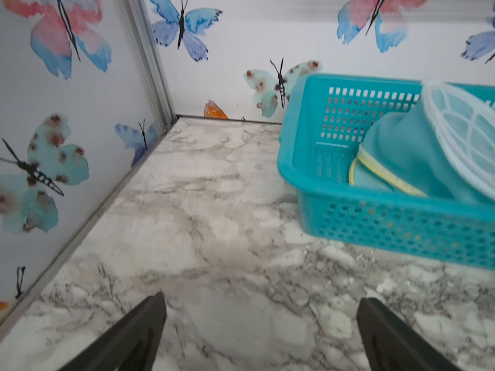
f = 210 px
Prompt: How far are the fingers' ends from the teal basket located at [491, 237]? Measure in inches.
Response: 7.9 in

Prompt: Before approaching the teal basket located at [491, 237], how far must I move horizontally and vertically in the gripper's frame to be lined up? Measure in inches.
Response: 7.4 in right / 0.8 in down

